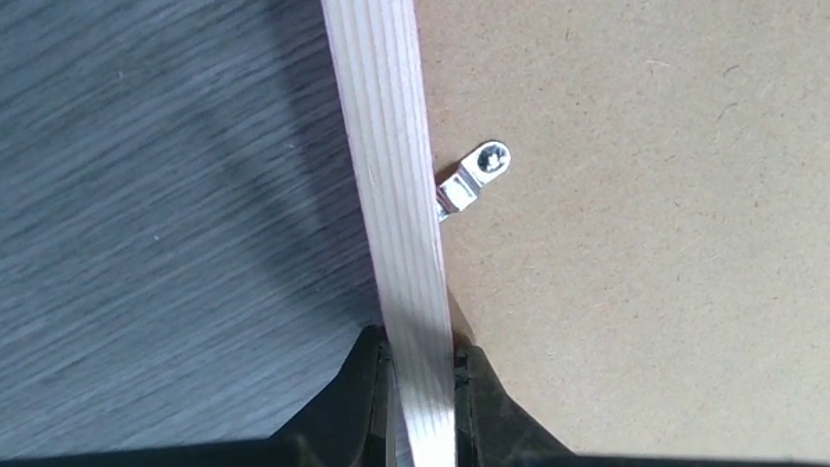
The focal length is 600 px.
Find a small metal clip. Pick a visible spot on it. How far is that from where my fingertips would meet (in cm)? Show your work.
Where the fingertips would meet: at (432, 356), depth ~ 14.9 cm
Small metal clip: at (487, 161), depth ~ 13.1 cm
Forward = object depth - fingertip depth = 13.1 - 14.9 = -1.8 cm
Right of the fingertips ~ 1.2 cm
Down from the fingertips ~ -4.4 cm
Total distance = sqrt(forward**2 + right**2 + down**2) = sqrt((-1.8)**2 + 1.2**2 + (-4.4)**2) = 4.9 cm
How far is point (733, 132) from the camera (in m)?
0.14
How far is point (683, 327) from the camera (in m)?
0.17
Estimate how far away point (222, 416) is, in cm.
15.9
